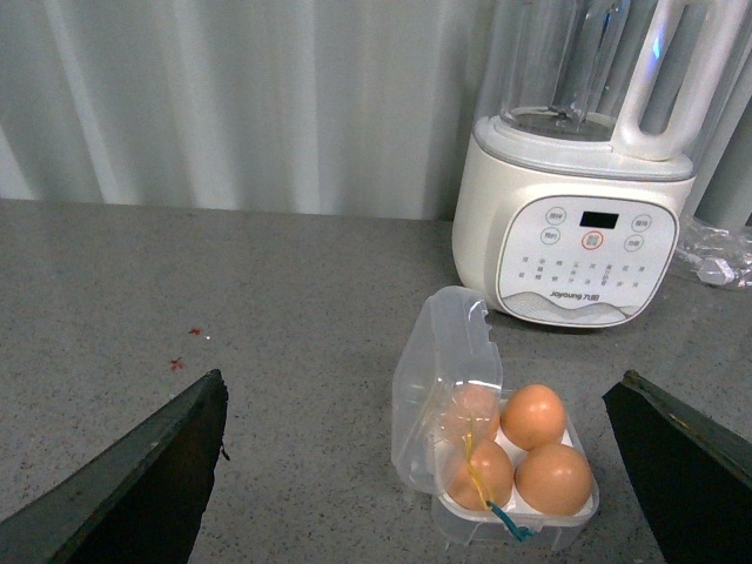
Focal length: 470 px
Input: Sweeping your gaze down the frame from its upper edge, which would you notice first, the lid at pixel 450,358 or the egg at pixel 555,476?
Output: the lid
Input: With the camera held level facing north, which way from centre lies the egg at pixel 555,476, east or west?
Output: east
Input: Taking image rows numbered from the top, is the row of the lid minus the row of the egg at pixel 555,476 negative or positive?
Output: negative
